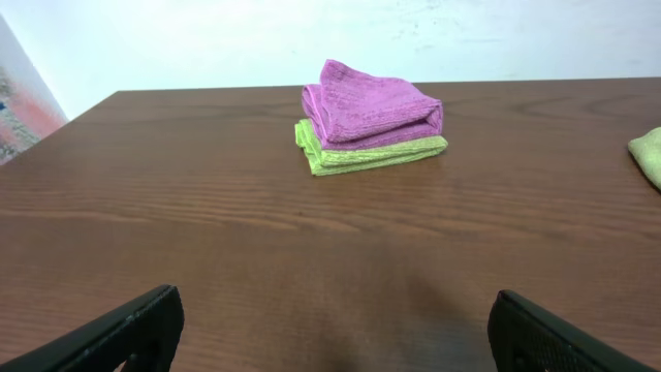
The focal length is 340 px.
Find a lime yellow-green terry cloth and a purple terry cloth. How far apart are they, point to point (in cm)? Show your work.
Lime yellow-green terry cloth: pixel (332, 161), depth: about 37.1 cm
Purple terry cloth: pixel (370, 112), depth: about 36.9 cm
Gap in the image plane: about 6.9 cm
Depth gap = 37.1 - 36.9 = 0.2 cm
Straight-line distance = sqrt(gap in the image plane^2 + depth gap^2) = sqrt(6.9^2 + 0.2^2) = 6.9 cm
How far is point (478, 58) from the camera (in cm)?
56.4
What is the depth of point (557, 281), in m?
0.256
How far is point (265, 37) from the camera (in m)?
0.593
